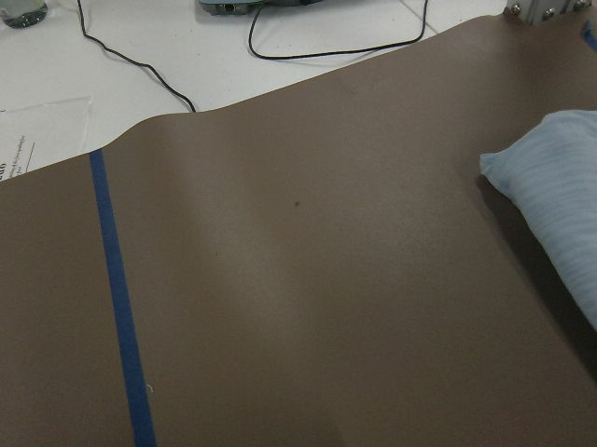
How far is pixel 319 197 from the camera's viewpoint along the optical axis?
28.7 cm

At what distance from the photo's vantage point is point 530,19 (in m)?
0.364

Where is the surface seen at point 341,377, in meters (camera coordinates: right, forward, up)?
(0.022, 0.219, -0.077)

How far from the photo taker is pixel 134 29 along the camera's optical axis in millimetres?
627

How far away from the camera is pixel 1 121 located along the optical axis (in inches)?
20.88

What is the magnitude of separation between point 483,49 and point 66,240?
35.3 cm

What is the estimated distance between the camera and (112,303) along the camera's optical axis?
10.02 inches

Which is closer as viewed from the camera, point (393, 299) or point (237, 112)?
point (393, 299)

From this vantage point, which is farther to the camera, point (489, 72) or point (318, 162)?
point (489, 72)

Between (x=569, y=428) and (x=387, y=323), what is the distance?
0.093m

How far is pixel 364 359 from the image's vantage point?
0.223m

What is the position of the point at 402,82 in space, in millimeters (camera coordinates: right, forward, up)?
(83, 346, 115)

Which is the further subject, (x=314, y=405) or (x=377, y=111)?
(x=377, y=111)

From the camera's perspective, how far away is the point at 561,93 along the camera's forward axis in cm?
32.4

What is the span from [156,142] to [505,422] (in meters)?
0.286

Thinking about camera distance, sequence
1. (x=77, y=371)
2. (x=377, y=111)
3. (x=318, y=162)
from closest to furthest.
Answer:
1. (x=77, y=371)
2. (x=318, y=162)
3. (x=377, y=111)

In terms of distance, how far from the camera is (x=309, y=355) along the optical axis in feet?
0.745

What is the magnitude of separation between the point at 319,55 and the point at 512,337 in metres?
0.434

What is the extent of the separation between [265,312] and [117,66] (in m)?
0.479

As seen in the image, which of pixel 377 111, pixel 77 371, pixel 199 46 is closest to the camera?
pixel 77 371

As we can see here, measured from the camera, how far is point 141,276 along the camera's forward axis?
264 millimetres

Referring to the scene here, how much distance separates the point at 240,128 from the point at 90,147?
0.248 metres

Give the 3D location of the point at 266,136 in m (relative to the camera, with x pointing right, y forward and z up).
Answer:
(-0.024, 0.324, 0.067)
